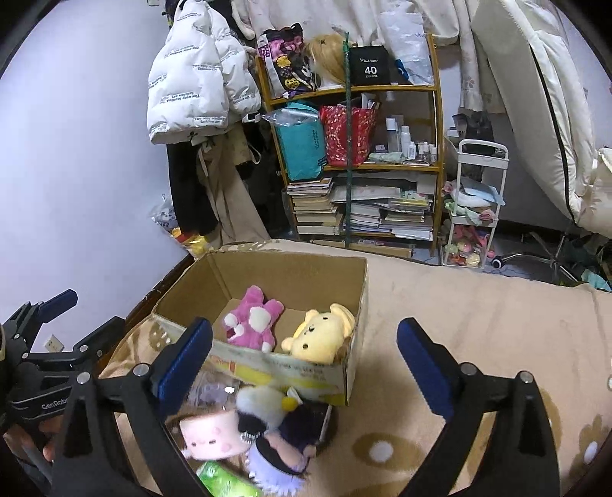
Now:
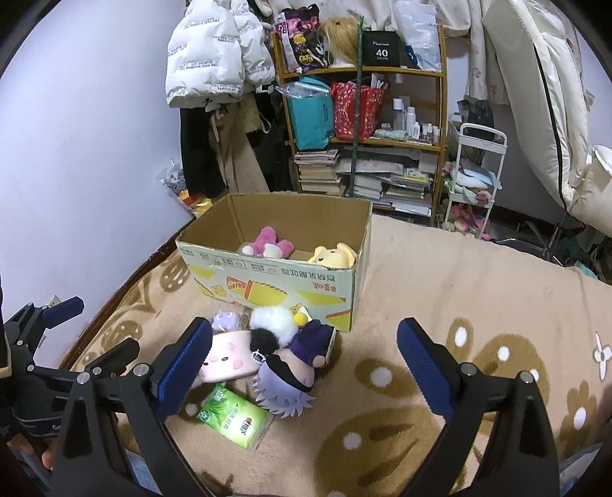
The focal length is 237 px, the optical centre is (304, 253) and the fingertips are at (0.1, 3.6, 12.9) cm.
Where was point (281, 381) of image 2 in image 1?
[271, 467]
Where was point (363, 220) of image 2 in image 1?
[360, 278]
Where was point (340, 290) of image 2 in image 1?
[331, 380]
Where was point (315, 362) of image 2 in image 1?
[306, 451]
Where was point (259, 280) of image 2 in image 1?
[242, 362]
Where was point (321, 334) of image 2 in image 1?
[311, 423]
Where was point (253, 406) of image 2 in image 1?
[246, 483]
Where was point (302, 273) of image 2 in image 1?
[285, 365]
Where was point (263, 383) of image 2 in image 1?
[254, 467]
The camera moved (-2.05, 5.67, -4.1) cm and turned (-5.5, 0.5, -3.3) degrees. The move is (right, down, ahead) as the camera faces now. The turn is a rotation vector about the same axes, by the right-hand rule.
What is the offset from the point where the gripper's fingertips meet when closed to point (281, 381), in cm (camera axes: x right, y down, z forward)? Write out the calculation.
Match in image 1: (271, 467)
Lens distortion: too large to triangulate
Estimated depth ~ 21.2 cm
Right of the camera ~ -2.3 cm
Down from the camera ~ 12.9 cm
Offset = (right, down, depth) - fingertips = (-2.3, 12.9, 21.2) - (0.1, 3.6, 12.9) = (-2.4, 9.3, 8.3) cm
Between the fingers? no
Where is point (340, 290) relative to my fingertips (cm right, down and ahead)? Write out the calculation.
Match in image 1: (331, 380)
Lens distortion: too large to triangulate
Estimated depth ~ 23.5 cm
Right of the camera = (x - centre x) * depth / focal length = (340 - 304) * 23.5 / 237 = 3.6 cm
Down from the camera = (y - centre y) * depth / focal length = (290 - 253) * 23.5 / 237 = 3.7 cm
Offset = (right, down, depth) - fingertips = (3.6, 3.7, 23.5) - (0.1, 3.6, 12.9) = (3.5, 0.1, 10.6) cm
Between the fingers? no
